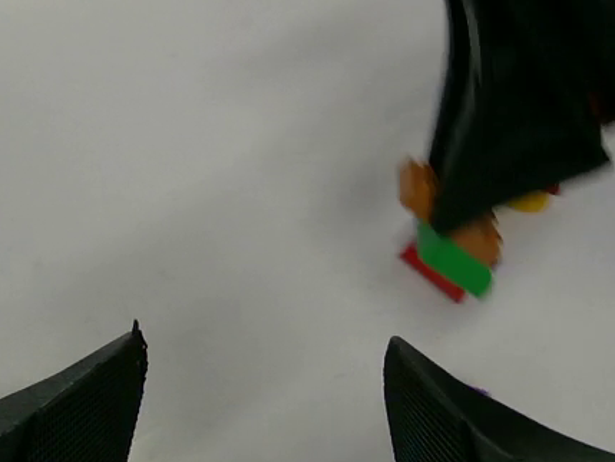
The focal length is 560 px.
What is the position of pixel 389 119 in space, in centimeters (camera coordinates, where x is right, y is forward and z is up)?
(7.7, 54.4, 10.4)

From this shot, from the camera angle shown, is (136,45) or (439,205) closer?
(439,205)

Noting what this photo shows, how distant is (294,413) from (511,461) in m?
0.34

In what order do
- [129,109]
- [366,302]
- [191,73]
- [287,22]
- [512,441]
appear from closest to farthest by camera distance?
[512,441]
[366,302]
[129,109]
[191,73]
[287,22]

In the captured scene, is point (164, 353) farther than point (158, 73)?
No

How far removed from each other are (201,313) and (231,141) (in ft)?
0.52

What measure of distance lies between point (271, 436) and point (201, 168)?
223 mm

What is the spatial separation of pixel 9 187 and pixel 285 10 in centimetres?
31.9

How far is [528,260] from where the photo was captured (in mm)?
508

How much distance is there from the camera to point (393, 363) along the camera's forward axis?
0.456ft

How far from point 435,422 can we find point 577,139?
17.3 cm

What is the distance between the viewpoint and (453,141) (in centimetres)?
24.3

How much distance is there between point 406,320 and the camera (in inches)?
17.76

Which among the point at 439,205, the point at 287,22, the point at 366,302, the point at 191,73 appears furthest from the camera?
the point at 287,22

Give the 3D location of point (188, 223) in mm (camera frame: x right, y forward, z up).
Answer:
(-94, 444, 6)

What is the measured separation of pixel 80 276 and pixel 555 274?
1.319 feet

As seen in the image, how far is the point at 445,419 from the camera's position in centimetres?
9.2

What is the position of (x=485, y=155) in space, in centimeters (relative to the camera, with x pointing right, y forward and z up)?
(7.4, 24.1, 3.1)

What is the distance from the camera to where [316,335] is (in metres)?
0.43

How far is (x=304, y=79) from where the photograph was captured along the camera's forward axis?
542mm

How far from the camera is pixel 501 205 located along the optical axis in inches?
9.82

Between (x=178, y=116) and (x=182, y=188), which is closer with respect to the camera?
(x=182, y=188)

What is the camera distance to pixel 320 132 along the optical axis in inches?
20.37
